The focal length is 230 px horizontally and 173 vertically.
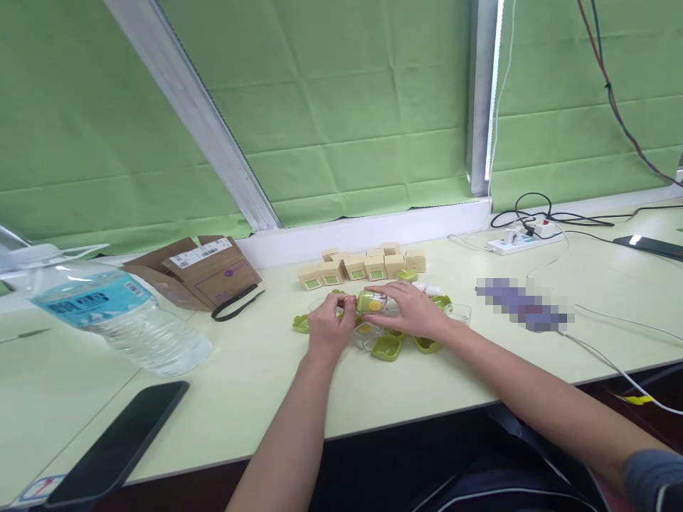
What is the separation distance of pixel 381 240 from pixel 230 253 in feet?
1.460

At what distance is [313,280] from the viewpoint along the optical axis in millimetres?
632

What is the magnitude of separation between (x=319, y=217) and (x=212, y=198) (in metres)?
0.332

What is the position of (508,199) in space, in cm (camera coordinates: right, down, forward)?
(56.8, -25.9, 67.9)

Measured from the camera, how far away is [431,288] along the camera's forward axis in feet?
1.560

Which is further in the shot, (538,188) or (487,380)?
(538,188)

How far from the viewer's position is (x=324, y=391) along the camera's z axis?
1.046 ft

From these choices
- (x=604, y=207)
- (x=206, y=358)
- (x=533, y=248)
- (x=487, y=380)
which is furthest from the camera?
(x=604, y=207)

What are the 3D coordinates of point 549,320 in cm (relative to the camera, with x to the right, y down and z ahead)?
(37.1, 15.5, 34.5)

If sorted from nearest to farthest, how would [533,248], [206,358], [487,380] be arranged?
[487,380] < [206,358] < [533,248]

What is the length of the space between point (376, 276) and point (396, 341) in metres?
0.247

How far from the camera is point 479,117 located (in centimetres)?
59.5

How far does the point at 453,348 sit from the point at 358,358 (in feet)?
0.555

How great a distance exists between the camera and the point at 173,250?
2.302ft

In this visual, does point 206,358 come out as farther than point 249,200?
No

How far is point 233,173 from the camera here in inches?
28.25

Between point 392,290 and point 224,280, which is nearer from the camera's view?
point 392,290

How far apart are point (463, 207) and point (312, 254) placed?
57.1cm

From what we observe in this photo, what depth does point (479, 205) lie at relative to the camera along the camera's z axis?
0.720 meters

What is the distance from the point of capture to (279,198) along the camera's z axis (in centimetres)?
81.5

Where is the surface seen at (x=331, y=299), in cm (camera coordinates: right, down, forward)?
(-1.3, 8.8, 36.0)

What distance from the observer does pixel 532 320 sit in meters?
0.362

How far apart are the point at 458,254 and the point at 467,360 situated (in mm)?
445
